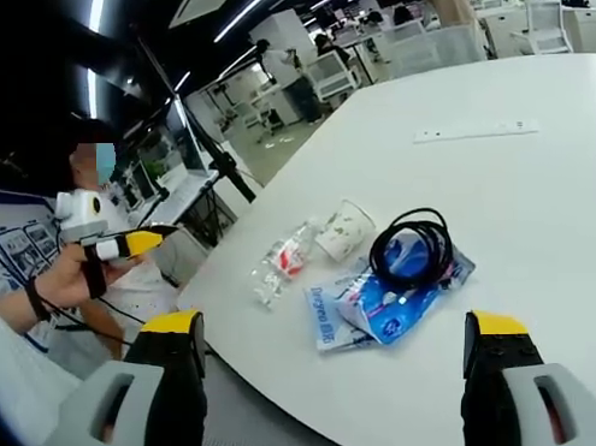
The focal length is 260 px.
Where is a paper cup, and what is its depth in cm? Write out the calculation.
Location: (348, 226)
Edges: (323, 250), (363, 210)
Apparent size = √((363 - 323)² + (250 - 210)²) = 57 px
Actual size ≈ 8.2 cm
Distance = focal length · actual size / apparent size = 260 · 8.2 / 57 = 37.4 cm
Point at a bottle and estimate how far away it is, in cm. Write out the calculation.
Location: (287, 256)
Edges: (271, 249), (298, 272)
Apparent size = √((298 - 271)² + (272 - 249)²) = 35 px
Actual size ≈ 5.8 cm
Distance = focal length · actual size / apparent size = 260 · 5.8 / 35 = 43.1 cm
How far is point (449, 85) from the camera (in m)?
0.720
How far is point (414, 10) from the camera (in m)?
2.345
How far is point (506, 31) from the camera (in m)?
1.753
